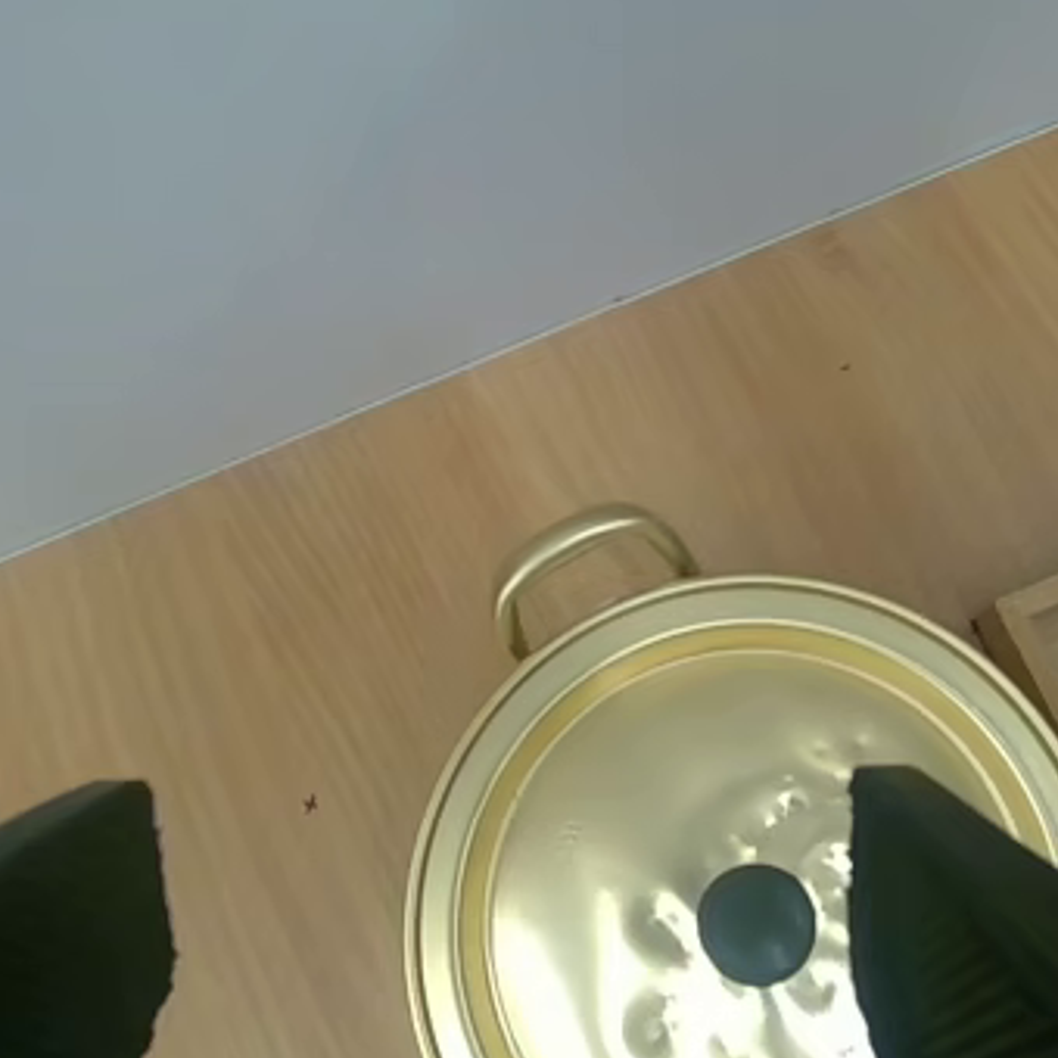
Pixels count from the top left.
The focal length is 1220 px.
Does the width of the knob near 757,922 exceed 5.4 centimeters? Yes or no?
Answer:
no
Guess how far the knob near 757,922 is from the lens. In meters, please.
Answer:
About 0.284 meters.
